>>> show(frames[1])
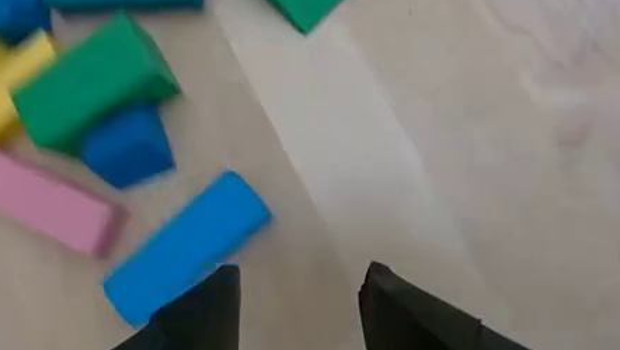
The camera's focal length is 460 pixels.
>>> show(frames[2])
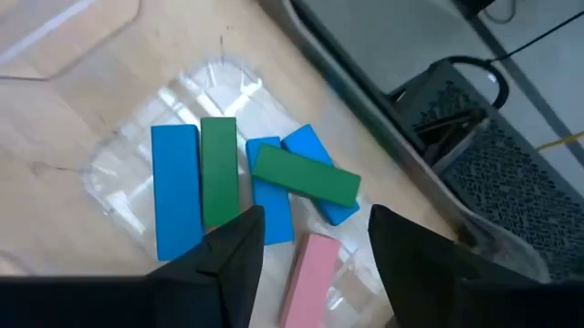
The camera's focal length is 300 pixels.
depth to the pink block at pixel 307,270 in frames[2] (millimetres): 210
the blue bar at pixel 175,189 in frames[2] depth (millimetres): 195
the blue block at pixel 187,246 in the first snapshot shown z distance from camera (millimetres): 178
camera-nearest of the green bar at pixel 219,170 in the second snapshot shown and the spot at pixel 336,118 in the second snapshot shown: green bar at pixel 219,170 in the second snapshot shown
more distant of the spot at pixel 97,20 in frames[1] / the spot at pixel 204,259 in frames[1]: spot at pixel 97,20 in frames[1]
